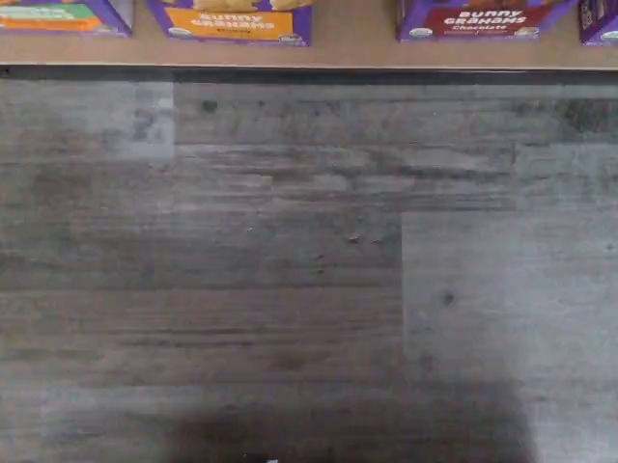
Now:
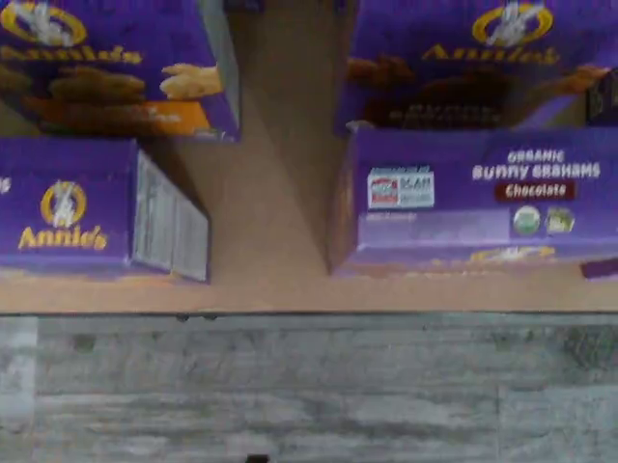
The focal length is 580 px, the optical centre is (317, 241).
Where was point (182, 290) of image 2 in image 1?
[290, 50]
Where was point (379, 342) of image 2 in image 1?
[426, 111]
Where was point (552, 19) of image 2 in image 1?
out of view
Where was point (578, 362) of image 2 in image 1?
[576, 126]
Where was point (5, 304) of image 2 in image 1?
[164, 57]
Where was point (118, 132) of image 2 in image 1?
out of view
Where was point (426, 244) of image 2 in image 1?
out of view
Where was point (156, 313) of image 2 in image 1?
[270, 69]
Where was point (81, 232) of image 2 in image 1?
out of view
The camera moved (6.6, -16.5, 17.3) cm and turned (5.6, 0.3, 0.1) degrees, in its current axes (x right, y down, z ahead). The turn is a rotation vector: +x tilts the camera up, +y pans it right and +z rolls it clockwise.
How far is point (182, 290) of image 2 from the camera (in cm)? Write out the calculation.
Match in image 1: (290, 50)
Lens distortion: small
Corrected for the turn = (290, 50) rotated by (-5.6, -0.3, -0.1) degrees = (287, 111)
Shift in y = 111 - 290 = -179 px
Pixels from centre = 111 - 241 = -130 px
Depth = (focal length · move down - pixels from centre · move ahead) / shift = (580 · (-16.5) - (-130) · 17.3) / (-179) = (-9570 - (-2249)) / (-179) = -7321 / (-179) = 40.9 cm
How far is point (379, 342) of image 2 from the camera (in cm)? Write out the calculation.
Match in image 1: (426, 111)
Lens distortion: small
Corrected for the turn = (426, 111) rotated by (-5.6, -0.3, -0.1) degrees = (421, 169)
Shift in y = 169 - 342 = -173 px
Pixels from centre = 169 - 241 = -72 px
Depth = (focal length · move down - pixels from centre · move ahead) / shift = (580 · (-16.5) - (-72) · 17.3) / (-173) = (-9570 - (-1245.6)) / (-173) = -8324.4 / (-173) = 48.1 cm
